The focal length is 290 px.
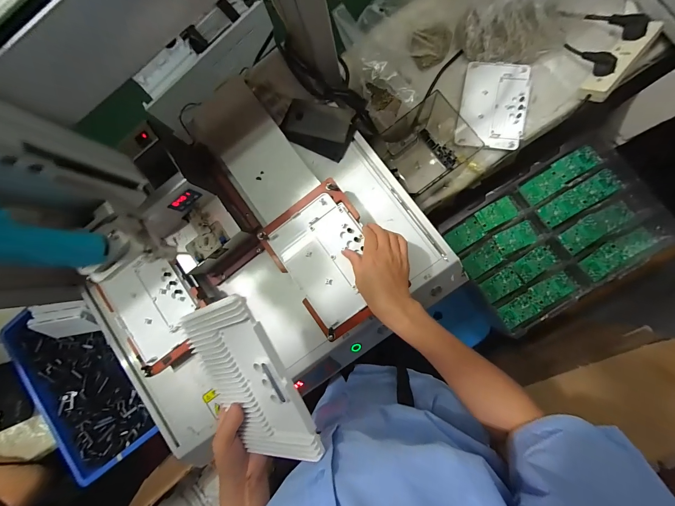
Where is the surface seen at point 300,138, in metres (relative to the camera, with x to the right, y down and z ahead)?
(-0.069, -0.216, 0.543)

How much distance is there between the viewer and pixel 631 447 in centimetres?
26.2

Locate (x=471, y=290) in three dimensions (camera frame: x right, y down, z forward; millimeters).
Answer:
(407, 115, 875)

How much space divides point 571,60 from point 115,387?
4.090ft

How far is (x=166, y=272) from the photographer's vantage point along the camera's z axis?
0.500 meters

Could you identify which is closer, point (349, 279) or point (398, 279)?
point (398, 279)

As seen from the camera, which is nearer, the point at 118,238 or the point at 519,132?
the point at 118,238

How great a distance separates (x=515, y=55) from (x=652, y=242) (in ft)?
1.899

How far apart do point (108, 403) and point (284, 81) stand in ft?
2.679

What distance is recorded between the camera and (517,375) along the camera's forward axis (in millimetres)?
866

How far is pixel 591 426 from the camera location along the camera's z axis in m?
0.288

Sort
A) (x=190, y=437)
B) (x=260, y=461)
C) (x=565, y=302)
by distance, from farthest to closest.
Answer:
(x=565, y=302), (x=190, y=437), (x=260, y=461)

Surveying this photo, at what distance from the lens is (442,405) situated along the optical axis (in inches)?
17.66

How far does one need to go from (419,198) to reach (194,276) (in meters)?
0.491

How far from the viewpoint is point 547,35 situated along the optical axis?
1.933ft

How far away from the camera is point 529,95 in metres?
0.619

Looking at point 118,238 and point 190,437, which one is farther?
point 190,437

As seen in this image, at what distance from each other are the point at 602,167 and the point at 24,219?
42.81 inches

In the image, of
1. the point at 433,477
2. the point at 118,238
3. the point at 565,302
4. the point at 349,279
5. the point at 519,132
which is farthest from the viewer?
the point at 565,302

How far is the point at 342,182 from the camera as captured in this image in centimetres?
53.4

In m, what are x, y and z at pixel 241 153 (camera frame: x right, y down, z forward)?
(-0.177, -0.184, 0.532)

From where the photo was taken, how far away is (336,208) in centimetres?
46.9

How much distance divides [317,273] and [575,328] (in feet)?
3.678
